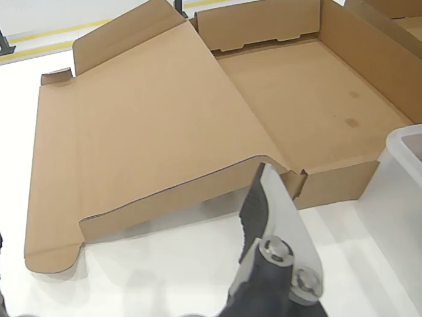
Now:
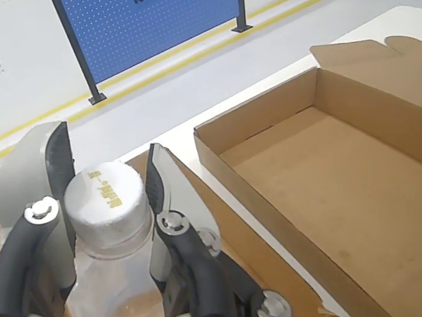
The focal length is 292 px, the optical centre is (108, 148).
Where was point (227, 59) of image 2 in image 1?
hidden
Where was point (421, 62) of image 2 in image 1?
out of view
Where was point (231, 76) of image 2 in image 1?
hidden
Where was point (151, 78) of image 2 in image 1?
hidden
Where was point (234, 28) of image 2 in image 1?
out of view
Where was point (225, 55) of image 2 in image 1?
hidden
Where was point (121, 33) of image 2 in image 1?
out of view
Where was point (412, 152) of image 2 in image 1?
out of view
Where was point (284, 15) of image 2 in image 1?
out of view
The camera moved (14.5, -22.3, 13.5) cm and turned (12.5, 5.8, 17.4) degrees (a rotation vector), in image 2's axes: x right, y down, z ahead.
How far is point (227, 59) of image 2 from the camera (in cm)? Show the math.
In image 1: hidden, so can't triangulate
Depth ≈ 222.3 cm
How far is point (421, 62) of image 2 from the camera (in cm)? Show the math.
In image 1: out of view, so can't triangulate
Depth ≈ 42.2 cm
